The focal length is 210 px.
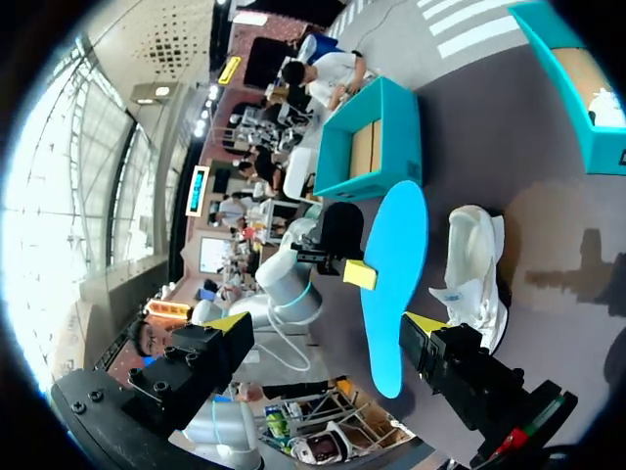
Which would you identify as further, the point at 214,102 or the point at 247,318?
the point at 214,102

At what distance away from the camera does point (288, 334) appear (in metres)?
1.020

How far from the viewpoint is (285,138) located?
4402 millimetres

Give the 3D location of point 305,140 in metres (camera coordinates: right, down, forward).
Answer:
(-0.445, -2.096, 3.933)

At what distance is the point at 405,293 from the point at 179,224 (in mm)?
7794

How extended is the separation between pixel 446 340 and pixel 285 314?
0.449 meters

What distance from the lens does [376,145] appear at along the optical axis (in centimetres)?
63.4

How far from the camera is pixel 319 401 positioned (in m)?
1.778

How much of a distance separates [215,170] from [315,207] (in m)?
5.708

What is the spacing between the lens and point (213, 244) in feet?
20.706

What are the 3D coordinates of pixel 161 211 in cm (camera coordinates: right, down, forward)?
(-550.3, -96.7, 520.1)

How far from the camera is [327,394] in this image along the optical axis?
6.113 feet

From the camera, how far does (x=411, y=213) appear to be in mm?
181

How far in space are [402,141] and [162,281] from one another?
7867 mm

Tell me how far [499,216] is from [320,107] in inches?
160.57

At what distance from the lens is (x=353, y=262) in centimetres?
23.1

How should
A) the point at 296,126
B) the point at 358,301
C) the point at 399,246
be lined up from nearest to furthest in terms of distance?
the point at 399,246 < the point at 358,301 < the point at 296,126

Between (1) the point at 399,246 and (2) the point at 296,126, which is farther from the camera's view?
(2) the point at 296,126

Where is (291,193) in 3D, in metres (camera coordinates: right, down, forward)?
(-0.288, -0.391, 1.648)

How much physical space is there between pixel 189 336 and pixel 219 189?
734.6cm

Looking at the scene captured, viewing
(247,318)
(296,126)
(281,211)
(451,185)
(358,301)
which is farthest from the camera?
(296,126)

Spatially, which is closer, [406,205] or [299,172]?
[406,205]

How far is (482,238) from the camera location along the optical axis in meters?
0.284
